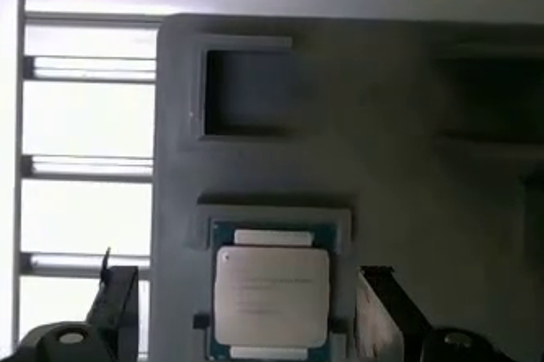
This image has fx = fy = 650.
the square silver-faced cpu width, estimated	4 centimeters
